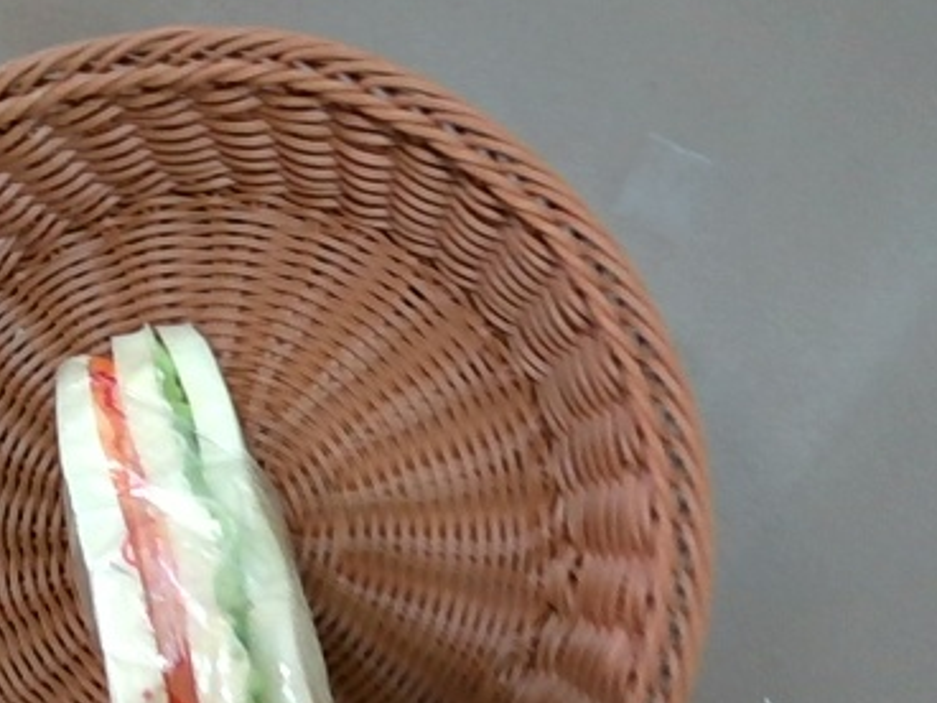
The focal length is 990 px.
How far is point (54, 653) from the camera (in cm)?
33.1
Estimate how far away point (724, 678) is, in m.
0.33
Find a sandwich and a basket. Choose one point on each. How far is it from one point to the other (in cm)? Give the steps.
Sandwich: pixel (197, 589), depth ≈ 24.5 cm
Basket: pixel (546, 350), depth ≈ 30.6 cm
Offset in the image plane ≈ 11.9 cm
Depth offset = 30.6 - 24.5 = 6.1 cm
Distance = √(offset in the image plane² + depth offset²) = √(11.9² + 6.1²) = 13.4 cm
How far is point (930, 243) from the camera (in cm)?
32.3
